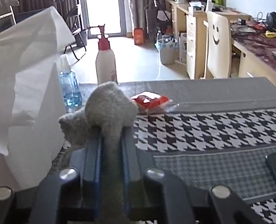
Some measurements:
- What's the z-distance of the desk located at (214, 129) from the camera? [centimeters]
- Approximately 42.4 cm
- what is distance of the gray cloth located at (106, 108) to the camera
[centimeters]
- Approximately 11.9 cm
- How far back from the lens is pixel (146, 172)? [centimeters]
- Approximately 8.5 cm
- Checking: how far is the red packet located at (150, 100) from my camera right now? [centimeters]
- Approximately 48.3 cm
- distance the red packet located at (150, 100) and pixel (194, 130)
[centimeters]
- Approximately 12.1 cm
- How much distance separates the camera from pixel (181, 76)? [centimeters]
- Approximately 238.7 cm
